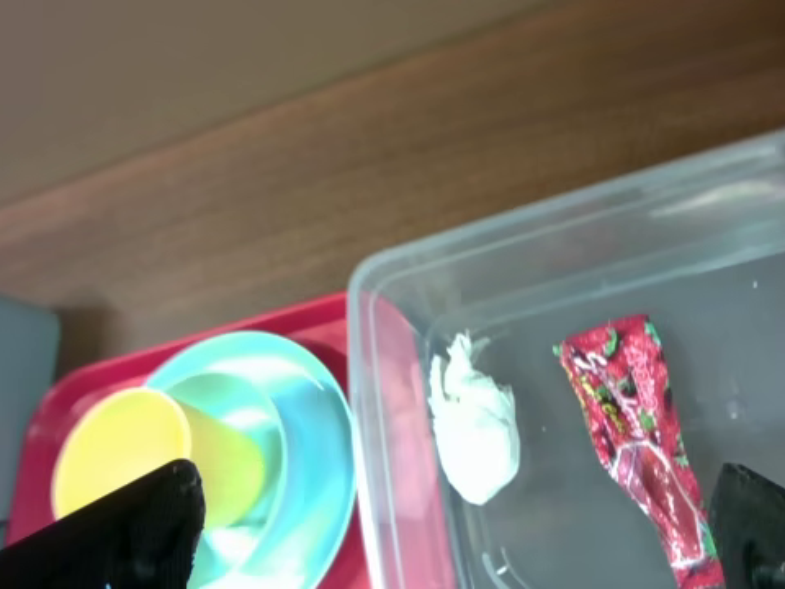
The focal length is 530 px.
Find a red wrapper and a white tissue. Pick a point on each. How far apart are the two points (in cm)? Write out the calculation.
Red wrapper: pixel (645, 442), depth ≈ 27.1 cm
White tissue: pixel (475, 429), depth ≈ 27.6 cm
Difference across the image ≈ 8.7 cm
Depth difference = 27.6 - 27.1 = 0.5 cm
Straight-line distance = sqrt(difference across the image^2 + depth difference^2) = sqrt(8.7^2 + 0.5^2) = 8.7 cm
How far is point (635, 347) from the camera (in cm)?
29.3
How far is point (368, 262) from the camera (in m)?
0.26
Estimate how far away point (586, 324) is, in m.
0.32
